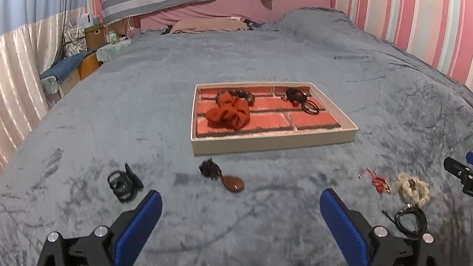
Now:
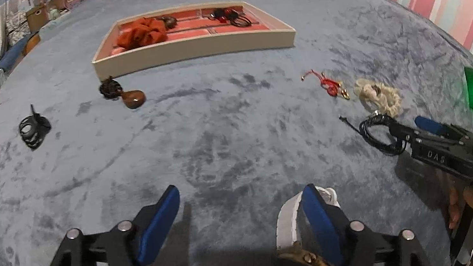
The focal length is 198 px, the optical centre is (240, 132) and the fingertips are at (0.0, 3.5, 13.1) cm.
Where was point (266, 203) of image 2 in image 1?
out of view
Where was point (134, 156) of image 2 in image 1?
[242, 235]
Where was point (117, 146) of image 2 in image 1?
[225, 225]
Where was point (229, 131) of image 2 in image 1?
[310, 223]
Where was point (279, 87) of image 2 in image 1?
[343, 185]
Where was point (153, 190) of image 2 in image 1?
[259, 262]
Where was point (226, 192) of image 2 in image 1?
[307, 265]
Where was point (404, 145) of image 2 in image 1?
[425, 229]
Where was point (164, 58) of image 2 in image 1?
[254, 146]
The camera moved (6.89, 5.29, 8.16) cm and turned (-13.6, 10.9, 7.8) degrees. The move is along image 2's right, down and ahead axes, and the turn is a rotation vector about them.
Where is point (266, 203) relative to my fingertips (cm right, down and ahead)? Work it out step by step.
Same point in image 1: out of view, so can't triangulate
Depth by eye ≈ 14.6 cm
Right of the camera ≈ 2.0 cm
Down from the camera ≈ 5.5 cm
Offset = (right, down, depth) − fingertips = (2.0, 5.5, 14.6) − (0.0, 3.5, 13.1) = (2.0, 2.0, 1.5) cm
Between the fingers? no
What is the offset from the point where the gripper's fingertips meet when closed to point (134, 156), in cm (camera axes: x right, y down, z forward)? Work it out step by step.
Same point in image 1: (242, 235)
Lens distortion: too large to triangulate
Depth by eye ≈ 16.3 cm
Right of the camera ≈ -9.7 cm
Down from the camera ≈ 2.1 cm
Offset = (right, down, depth) − fingertips = (-9.7, 2.1, 16.3) − (0.0, 3.5, 13.1) = (-9.7, -1.4, 3.2) cm
Between the fingers? no
